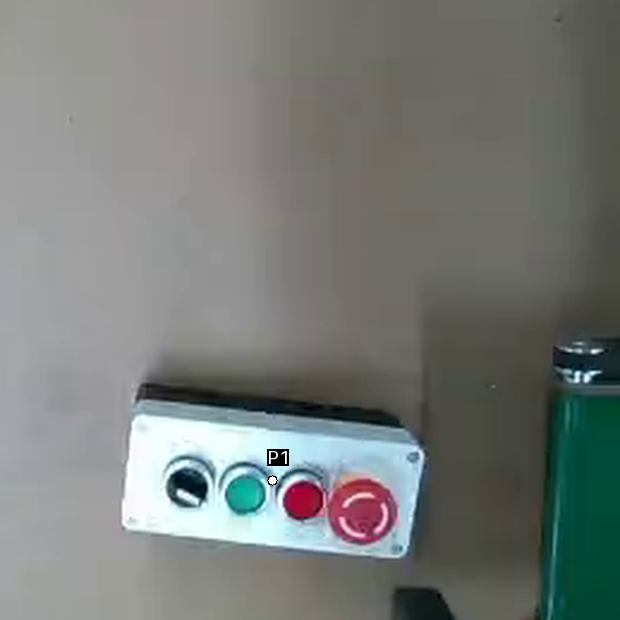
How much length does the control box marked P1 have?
roughly 172mm
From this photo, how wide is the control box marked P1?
roughly 90mm
